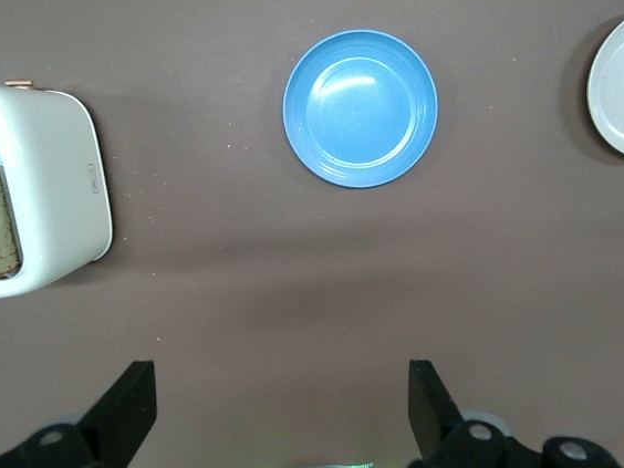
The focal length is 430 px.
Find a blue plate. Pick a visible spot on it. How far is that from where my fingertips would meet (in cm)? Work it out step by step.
Where the fingertips would meet: at (284, 369), depth ≈ 16.4 cm
Blue plate: at (360, 100), depth ≈ 56.1 cm
Ahead = object depth − fingertip depth = 56.1 − 16.4 = 39.7 cm
Right of the fingertips ≈ 7.4 cm
Down from the fingertips ≈ -20.2 cm
Straight-line distance = √(ahead² + right² + down²) = √(39.7² + 7.4² + (-20.2)²) = 45.2 cm
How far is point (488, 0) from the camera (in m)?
0.546
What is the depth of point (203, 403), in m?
0.650
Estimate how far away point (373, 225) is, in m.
0.599
